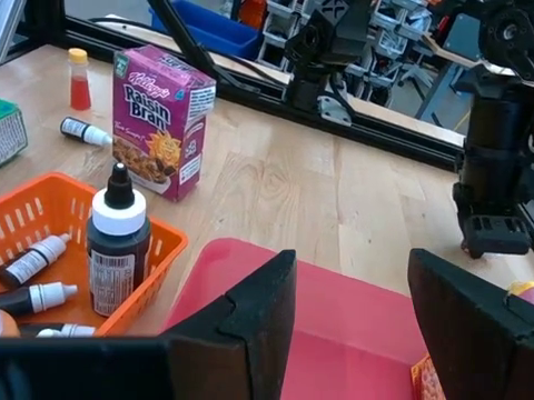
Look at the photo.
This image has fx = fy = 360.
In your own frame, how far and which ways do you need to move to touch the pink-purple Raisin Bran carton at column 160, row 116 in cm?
13.9 cm to the left, 1.8 cm up and 20.3 cm forward.

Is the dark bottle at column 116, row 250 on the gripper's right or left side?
Left.

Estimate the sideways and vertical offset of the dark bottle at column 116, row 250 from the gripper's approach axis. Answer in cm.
12.6 cm to the left and 4.2 cm down.

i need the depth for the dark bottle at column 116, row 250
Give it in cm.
20.4 cm.

